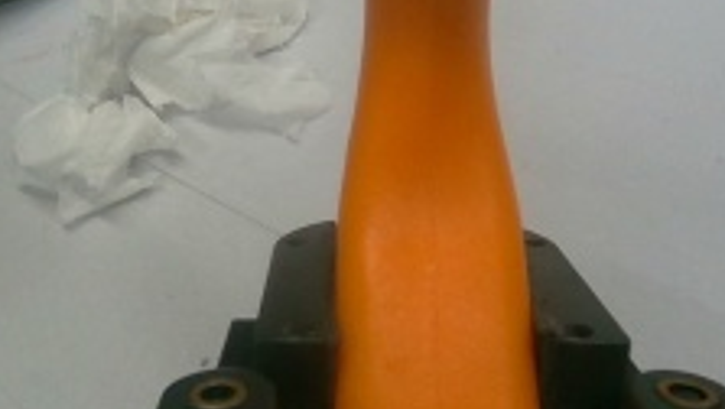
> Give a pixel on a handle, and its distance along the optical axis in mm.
(434,277), 80 mm
